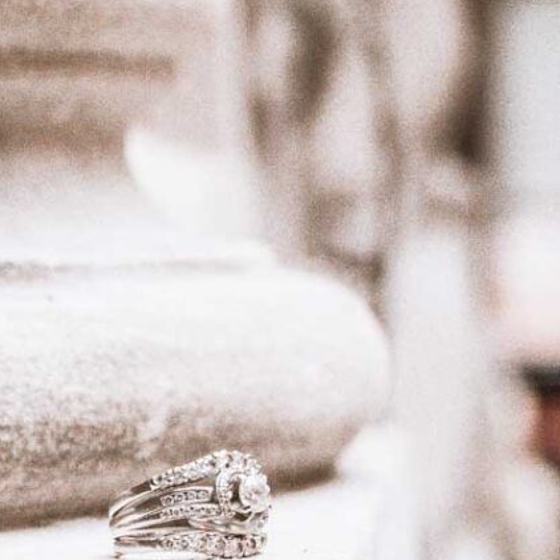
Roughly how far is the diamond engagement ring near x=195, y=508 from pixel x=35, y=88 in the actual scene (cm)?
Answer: 8.2cm
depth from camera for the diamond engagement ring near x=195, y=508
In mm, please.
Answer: 335mm
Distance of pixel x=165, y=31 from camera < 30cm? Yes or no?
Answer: no
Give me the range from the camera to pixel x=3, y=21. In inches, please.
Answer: 14.5in
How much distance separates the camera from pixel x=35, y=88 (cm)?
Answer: 38.0cm
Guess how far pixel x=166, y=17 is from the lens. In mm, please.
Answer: 391mm
